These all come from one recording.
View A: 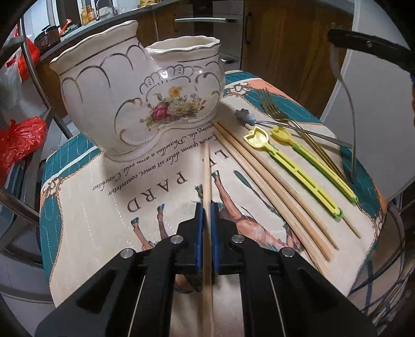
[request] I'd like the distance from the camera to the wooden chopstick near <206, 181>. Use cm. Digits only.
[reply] 14.4
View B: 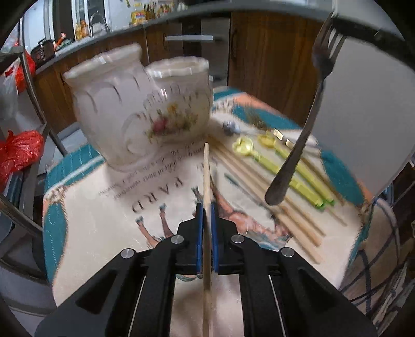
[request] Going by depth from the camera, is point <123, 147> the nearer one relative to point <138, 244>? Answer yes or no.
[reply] no
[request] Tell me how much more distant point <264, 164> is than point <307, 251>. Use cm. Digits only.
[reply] 6.7
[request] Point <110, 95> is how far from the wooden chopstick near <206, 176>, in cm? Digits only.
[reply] 11.4
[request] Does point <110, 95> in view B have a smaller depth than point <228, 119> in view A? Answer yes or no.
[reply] yes
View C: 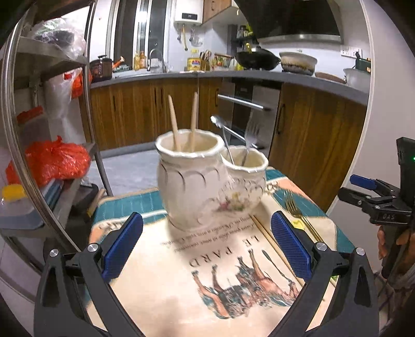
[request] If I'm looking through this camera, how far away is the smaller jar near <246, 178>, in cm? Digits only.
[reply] 21.7
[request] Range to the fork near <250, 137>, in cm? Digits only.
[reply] 26.3
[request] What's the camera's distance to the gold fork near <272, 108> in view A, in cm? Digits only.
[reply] 20.7
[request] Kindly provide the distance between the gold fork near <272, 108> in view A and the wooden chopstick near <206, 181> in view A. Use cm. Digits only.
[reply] 15.3
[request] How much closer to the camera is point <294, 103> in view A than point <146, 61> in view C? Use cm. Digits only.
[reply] 131.5
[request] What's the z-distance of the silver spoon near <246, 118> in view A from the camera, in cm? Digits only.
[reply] 18.9
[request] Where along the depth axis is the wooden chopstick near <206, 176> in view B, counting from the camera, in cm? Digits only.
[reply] 14.7
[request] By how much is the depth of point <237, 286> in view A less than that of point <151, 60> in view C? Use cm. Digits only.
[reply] 140.8
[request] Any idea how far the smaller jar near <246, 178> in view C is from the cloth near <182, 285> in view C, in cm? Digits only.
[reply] 16.7
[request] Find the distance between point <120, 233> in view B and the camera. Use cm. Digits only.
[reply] 13.1
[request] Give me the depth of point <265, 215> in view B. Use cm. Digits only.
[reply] 14.4
